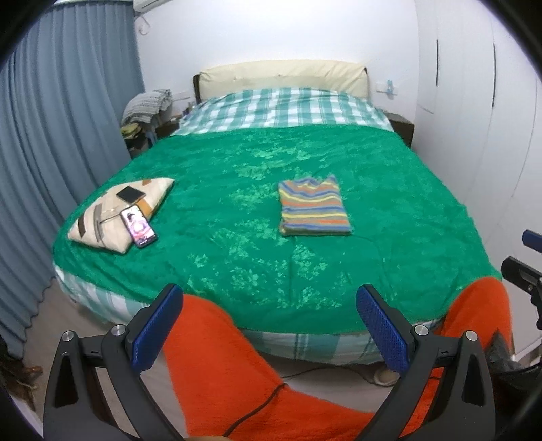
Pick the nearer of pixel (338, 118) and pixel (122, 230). pixel (122, 230)
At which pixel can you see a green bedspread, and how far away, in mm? (237, 258), 489 millimetres
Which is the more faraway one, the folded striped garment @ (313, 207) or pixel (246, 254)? folded striped garment @ (313, 207)
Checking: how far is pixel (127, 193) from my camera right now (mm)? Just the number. 662
